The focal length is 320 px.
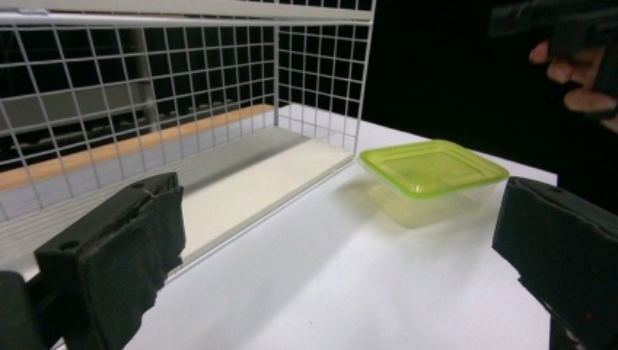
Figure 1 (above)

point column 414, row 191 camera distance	30 centimeters
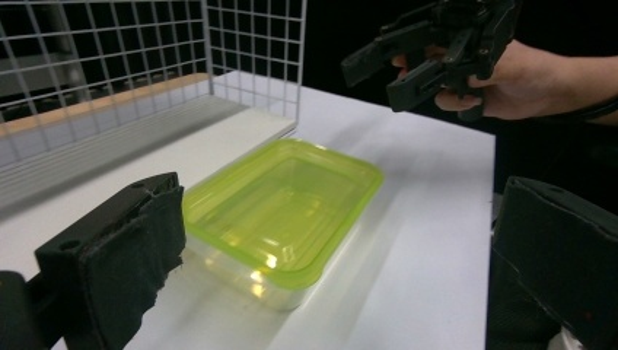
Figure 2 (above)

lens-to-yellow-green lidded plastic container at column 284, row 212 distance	29 centimeters
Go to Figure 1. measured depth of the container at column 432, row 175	34 centimeters
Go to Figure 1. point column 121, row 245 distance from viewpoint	6 centimeters
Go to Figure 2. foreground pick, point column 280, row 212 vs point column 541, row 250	point column 541, row 250
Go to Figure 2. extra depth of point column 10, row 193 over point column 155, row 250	18 centimeters
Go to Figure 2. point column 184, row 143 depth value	35 centimeters
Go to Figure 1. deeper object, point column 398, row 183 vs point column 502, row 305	point column 398, row 183
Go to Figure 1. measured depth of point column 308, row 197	38 centimeters
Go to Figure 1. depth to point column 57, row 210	30 centimeters
